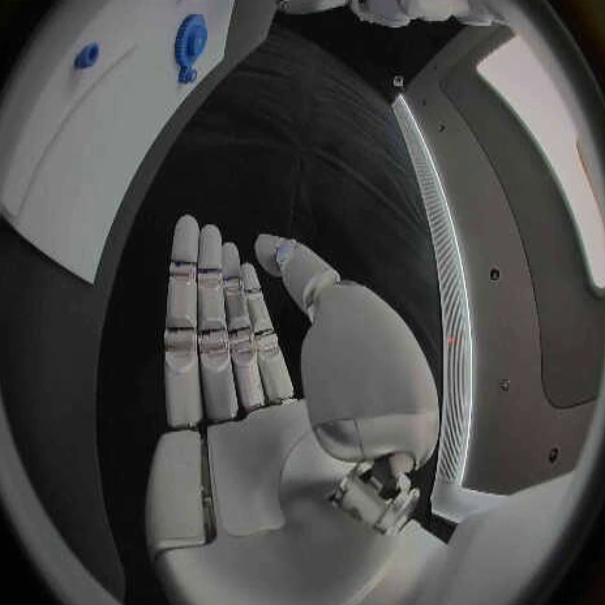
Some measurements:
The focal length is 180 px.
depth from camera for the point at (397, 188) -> From the lens, the point at (397, 188) is about 119.7 centimetres away.
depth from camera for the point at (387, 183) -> From the lens, the point at (387, 183) is about 114.3 centimetres away.
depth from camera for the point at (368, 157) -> From the lens, the point at (368, 157) is about 109.8 centimetres away.
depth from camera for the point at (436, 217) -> From the lens, the point at (436, 217) is about 129.5 centimetres away.
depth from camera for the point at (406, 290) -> From the lens, the point at (406, 290) is about 96.3 centimetres away.
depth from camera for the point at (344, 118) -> From the lens, the point at (344, 118) is about 109.2 centimetres away.
